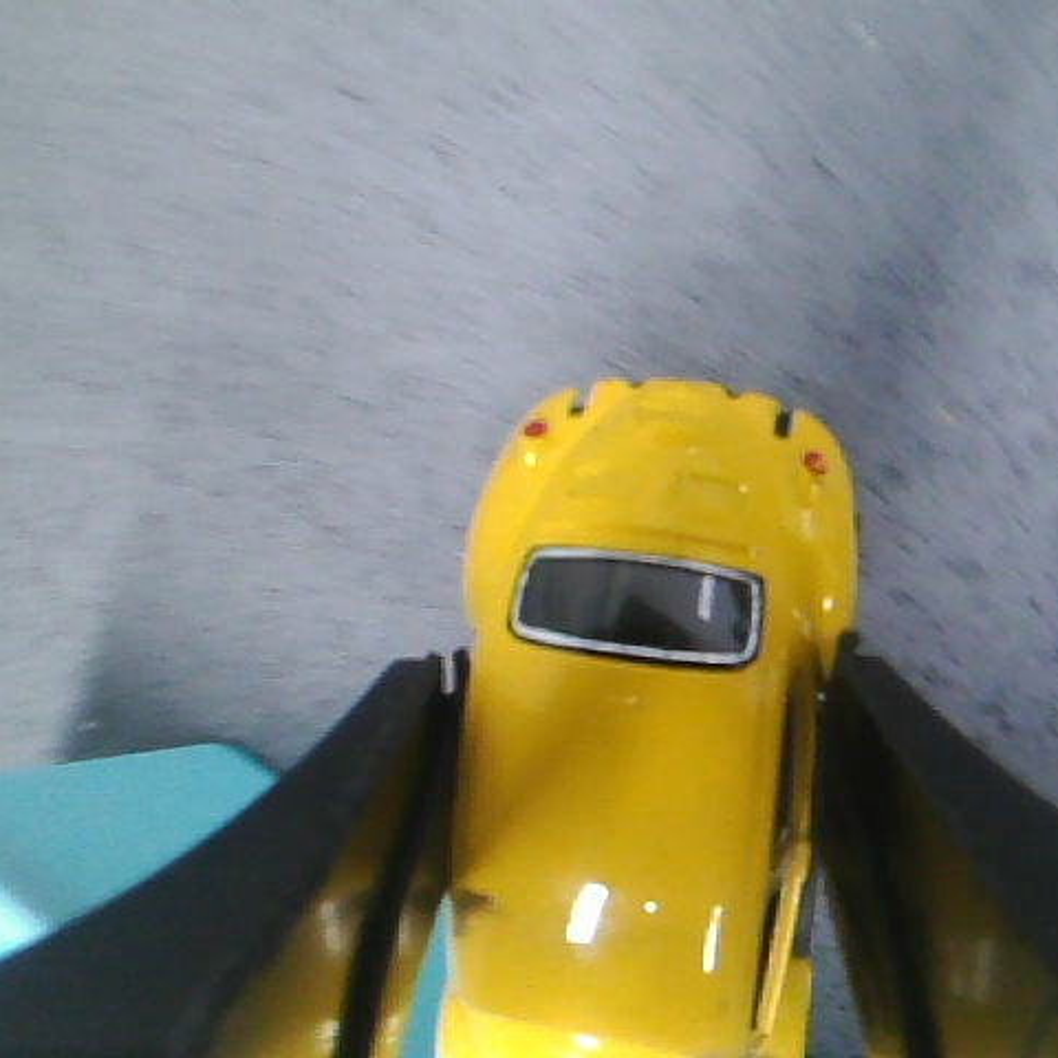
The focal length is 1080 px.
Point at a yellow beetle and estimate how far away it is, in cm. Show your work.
Location: (664, 541)
Endpoints: (467, 713), (812, 731)
Span in the image = sqrt((812 - 467)^2 + (731 - 713)^2) = 345 px
Real span ≈ 3.7 cm
Depth = focal length * real span / span in the image = 1080 * 3.7 / 345 = 11.6 cm
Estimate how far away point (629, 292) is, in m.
0.27
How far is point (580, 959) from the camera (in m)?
0.10
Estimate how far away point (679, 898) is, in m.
0.10
